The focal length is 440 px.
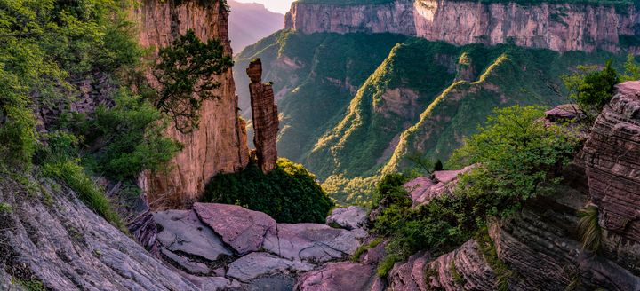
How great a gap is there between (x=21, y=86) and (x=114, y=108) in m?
4.99

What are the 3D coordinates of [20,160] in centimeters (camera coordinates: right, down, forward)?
(-527, 26, 784)

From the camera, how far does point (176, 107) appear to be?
19.6 m

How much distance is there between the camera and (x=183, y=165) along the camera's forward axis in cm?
2608

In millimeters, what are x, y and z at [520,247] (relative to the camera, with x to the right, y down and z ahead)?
(5136, 2608, 11398)

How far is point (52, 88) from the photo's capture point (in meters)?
9.37

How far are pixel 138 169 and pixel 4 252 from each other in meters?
7.34

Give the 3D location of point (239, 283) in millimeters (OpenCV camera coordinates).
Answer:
(-2786, 4787, 15406)

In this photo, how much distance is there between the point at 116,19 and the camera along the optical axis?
16016mm

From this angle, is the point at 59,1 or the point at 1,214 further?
the point at 59,1

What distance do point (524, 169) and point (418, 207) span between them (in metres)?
5.69

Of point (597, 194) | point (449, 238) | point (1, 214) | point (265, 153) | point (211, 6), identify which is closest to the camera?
point (1, 214)

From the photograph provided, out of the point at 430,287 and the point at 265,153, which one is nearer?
the point at 430,287

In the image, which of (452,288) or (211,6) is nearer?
(452,288)

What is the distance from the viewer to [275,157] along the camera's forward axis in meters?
39.7

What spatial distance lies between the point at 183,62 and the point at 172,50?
126cm

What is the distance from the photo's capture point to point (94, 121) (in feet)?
40.0

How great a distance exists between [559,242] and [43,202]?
11065 mm

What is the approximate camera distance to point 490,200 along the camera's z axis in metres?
12.9

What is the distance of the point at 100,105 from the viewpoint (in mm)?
12883

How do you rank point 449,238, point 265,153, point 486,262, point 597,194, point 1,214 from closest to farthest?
point 1,214 < point 597,194 < point 486,262 < point 449,238 < point 265,153

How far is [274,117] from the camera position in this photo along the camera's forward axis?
38656 millimetres

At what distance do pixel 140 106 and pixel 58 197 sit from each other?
22.0 feet
